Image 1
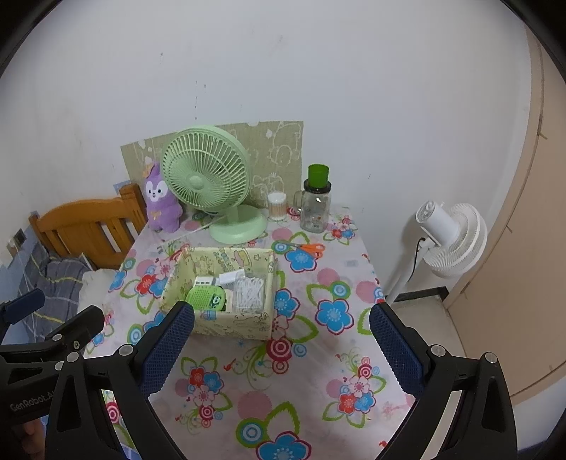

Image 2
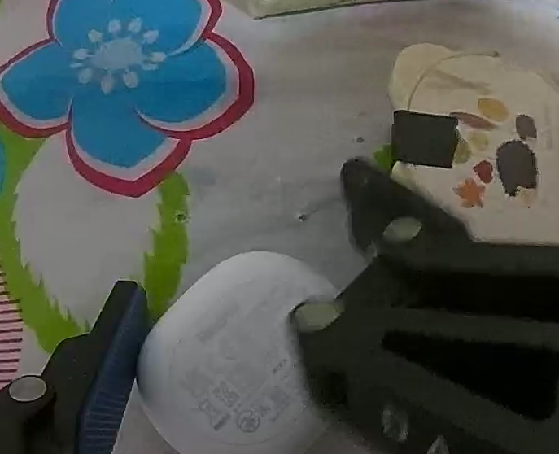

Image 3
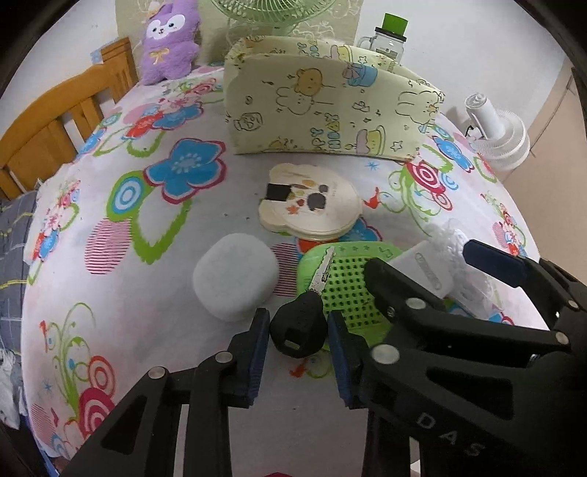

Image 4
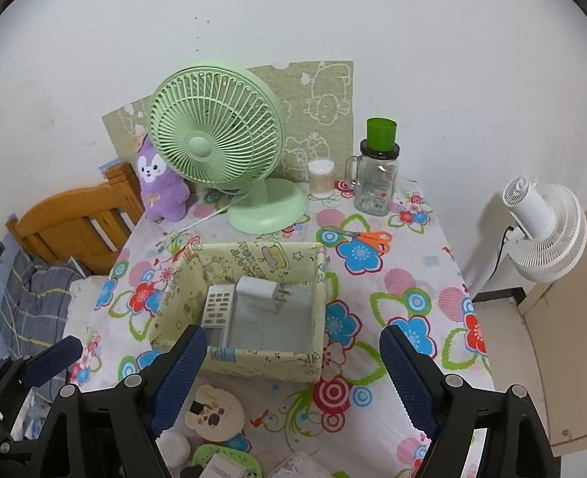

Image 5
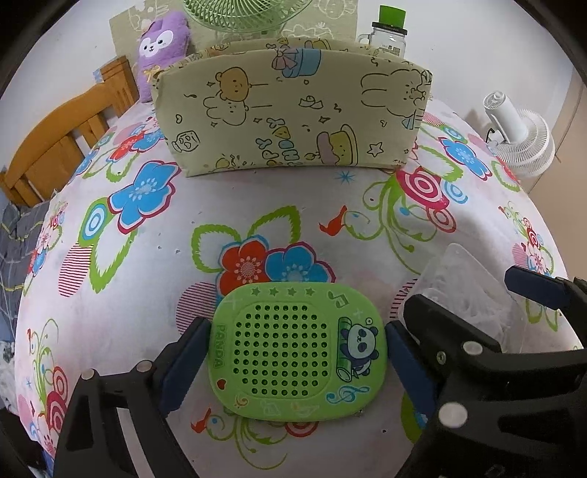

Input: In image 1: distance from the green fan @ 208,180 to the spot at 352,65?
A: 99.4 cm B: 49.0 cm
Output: B
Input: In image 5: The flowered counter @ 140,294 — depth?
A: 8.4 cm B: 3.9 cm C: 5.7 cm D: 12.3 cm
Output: D
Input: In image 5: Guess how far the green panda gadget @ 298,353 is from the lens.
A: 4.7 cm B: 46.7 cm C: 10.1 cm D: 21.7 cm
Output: C
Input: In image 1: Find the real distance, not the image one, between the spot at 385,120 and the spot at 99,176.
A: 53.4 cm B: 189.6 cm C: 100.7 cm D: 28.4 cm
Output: C
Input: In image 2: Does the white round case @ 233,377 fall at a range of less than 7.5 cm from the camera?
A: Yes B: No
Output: B
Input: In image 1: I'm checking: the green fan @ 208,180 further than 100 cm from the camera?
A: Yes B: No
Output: B
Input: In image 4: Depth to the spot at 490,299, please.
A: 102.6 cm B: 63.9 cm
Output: A
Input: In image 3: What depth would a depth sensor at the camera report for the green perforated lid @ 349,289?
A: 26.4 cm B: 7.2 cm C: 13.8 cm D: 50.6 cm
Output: C
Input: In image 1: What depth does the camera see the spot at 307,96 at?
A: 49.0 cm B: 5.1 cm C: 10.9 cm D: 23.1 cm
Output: A
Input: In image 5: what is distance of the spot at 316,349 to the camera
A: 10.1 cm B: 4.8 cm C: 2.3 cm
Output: A
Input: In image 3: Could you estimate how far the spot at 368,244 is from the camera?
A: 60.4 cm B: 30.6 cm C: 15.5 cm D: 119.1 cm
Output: C
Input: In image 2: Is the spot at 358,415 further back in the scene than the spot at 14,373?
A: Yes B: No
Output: B
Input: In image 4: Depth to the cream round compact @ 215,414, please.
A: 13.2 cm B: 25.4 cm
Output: B
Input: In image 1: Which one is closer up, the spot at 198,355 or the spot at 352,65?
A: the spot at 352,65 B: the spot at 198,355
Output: B
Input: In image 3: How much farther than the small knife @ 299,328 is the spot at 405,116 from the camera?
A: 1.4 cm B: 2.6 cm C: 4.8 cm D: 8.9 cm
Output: C
